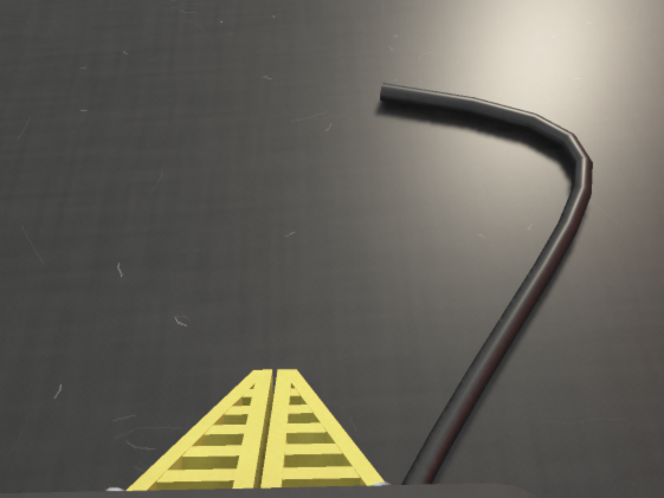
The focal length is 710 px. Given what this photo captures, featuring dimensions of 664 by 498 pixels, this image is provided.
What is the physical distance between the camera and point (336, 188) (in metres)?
0.256

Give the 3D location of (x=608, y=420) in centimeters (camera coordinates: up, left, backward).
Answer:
(-4.9, -7.9, -20.4)

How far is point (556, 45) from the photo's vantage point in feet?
0.964

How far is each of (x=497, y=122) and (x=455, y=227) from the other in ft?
0.170

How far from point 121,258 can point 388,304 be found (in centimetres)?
9.2

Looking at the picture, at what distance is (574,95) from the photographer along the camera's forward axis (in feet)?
0.910

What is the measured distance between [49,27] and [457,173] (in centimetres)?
19.3

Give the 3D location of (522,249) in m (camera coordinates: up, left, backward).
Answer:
(0.000, -0.064, -0.238)

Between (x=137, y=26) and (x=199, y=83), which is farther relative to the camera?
(x=137, y=26)

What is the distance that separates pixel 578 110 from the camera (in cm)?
27.3

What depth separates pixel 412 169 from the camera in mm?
260

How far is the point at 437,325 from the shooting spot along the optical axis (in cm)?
22.4

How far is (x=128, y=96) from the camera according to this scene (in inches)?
11.32

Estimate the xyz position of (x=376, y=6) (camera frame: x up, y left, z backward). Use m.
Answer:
(0.107, -0.020, -0.313)

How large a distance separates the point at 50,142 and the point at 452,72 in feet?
0.527

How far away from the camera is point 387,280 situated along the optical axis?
23.4 centimetres

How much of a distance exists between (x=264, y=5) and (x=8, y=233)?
148 millimetres

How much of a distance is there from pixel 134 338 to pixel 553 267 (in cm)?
13.4

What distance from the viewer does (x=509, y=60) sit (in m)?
0.290
